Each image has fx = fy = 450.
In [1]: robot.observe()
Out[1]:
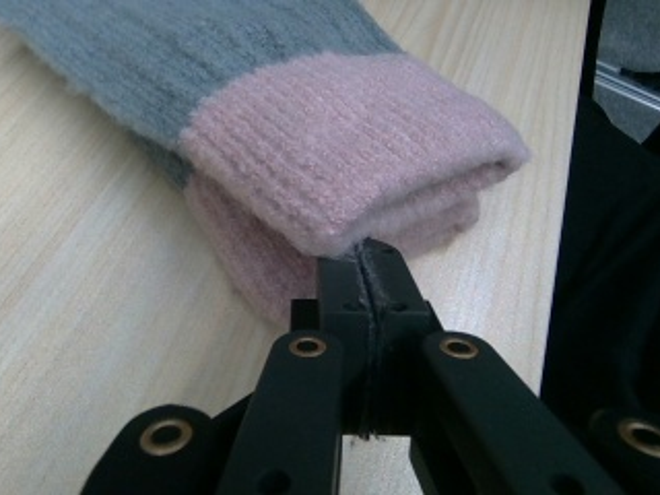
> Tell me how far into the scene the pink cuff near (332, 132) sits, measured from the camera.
0.117 m.
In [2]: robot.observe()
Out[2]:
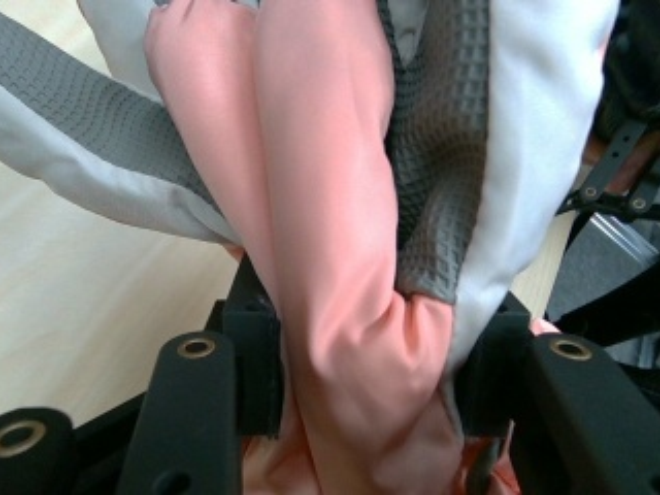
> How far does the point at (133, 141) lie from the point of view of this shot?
The depth is 0.087 m.
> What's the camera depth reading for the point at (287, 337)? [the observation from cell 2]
The camera is 0.077 m from the point at (287, 337).
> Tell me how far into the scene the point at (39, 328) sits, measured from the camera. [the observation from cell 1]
It's roughly 0.118 m from the lens.
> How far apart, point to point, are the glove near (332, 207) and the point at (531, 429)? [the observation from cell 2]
Somewhere around 0.047 m.
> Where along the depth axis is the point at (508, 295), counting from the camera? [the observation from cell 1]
Somewhere near 0.150 m.
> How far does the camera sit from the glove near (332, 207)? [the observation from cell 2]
0.068 m.
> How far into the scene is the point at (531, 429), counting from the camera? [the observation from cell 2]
Maybe 0.072 m.
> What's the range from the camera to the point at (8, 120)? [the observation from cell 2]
I'd say 0.080 m.
